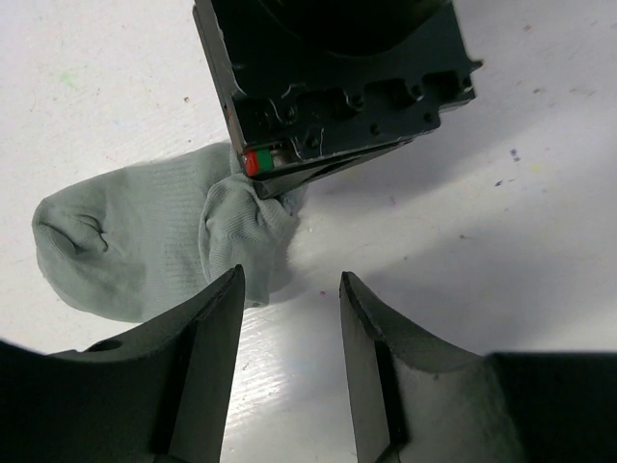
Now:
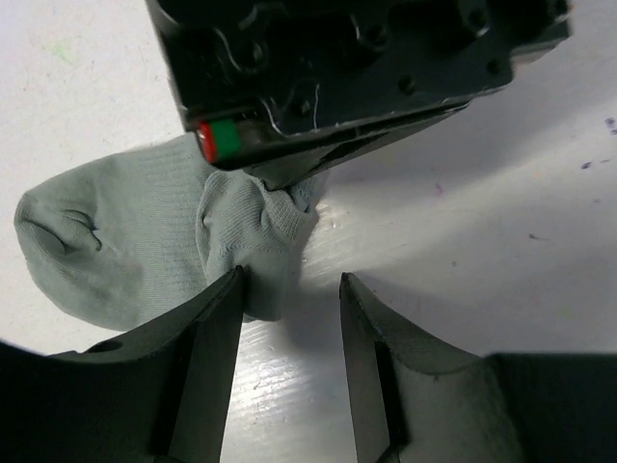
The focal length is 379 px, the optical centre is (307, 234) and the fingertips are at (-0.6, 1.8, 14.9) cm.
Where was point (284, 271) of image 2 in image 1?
[272, 266]
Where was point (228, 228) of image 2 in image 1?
[228, 229]
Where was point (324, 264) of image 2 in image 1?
[303, 261]
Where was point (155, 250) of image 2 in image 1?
[158, 249]
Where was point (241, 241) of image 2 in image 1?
[237, 241]
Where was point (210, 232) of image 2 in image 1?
[211, 233]
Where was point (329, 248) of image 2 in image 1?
[307, 248]
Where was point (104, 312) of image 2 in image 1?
[111, 304]
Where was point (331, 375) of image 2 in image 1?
[311, 354]
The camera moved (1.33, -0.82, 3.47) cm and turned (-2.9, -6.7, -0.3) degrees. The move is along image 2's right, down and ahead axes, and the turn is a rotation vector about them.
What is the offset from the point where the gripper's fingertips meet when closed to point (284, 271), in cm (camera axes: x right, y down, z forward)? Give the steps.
In image 1: (272, 266)
Lens distortion: small
With the camera's turn undone = (272, 266) rotated by (2.9, 6.7, 0.3) degrees = (316, 247)
Parallax in x = 316 − 284 = 32 px
Pixels from centre = 316 − 307 = 9 px
Depth = (focal length × move right − pixels from centre × move ahead) ÷ parallax = (379 × 1.33 − 9 × 3.47) ÷ 32 = (504.07 − 31.23) ÷ 32 = 472.84 ÷ 32 = 14.8 cm
Right of the camera = (x − centre x) × depth ÷ focal length = (284 − 307) × 14.8 ÷ 379 = -0.9 cm
Down from the camera = (y − centre y) × depth ÷ focal length = (271 − 234) × 14.8 ÷ 379 = 1.4 cm
From the fingertips = (right, down, depth) − fingertips = (-0.9, 1.4, 14.8) − (-0.6, 1.8, 14.9) = (-0.3, -0.4, -0.1) cm
Would the fingertips close on that exact spot? yes
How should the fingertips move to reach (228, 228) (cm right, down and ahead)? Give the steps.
In image 1: (228, 229)
Lens distortion: small
With the camera's turn undone = (228, 229) rotated by (2.9, 6.7, 0.3) degrees = (273, 210)
Parallax in x = 273 − 228 = 45 px
Pixels from centre = 273 − 307 = -34 px
Depth = (focal length × move right − pixels from centre × move ahead) ÷ parallax = (379 × 1.33 − (-34) × 3.47) ÷ 45 = (504.07 − (-117.98)) ÷ 45 = 622.05 ÷ 45 = 13.8 cm
Right of the camera = (x − centre x) × depth ÷ focal length = (228 − 307) × 13.8 ÷ 379 = -2.9 cm
Down from the camera = (y − centre y) × depth ÷ focal length = (228 − 234) × 13.8 ÷ 379 = -0.2 cm
From the fingertips = (right, down, depth) − fingertips = (-2.9, -0.2, 13.8) − (-0.6, 1.8, 14.9) = (-2.3, -2.0, -1.1) cm
Would the fingertips close on that exact spot? no
